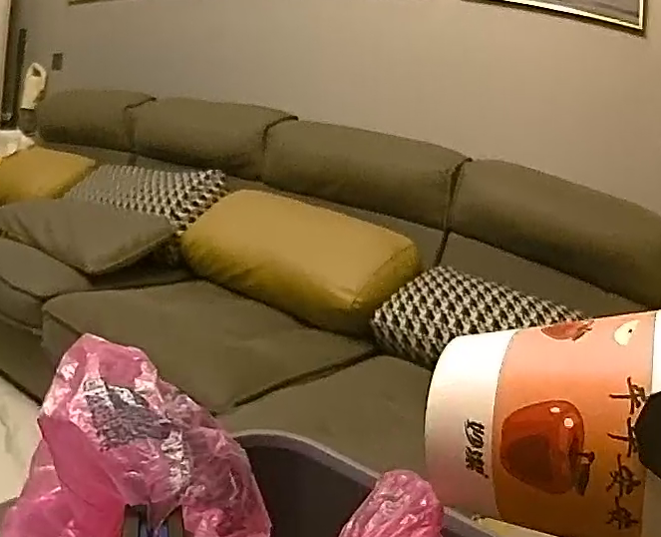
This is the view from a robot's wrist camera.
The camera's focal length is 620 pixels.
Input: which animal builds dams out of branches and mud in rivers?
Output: the beaver
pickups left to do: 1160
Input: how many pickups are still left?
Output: there are 1160 pickups left to do.
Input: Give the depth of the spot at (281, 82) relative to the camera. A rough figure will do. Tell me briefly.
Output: Approximately 2.1 metres.
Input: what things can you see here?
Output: there's a sofa, several cushions, a paper cup, a bin, pink plastic and part of a picture frame on the wall.
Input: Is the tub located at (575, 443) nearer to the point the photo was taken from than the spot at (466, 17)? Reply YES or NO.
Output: YES.
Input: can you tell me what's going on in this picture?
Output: a paper cup with an apple printed on it is held near a bin lined with pink plastic, with a long sofa covered in cushions behind it.
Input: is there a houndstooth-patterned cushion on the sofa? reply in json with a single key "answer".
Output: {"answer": "yes"}
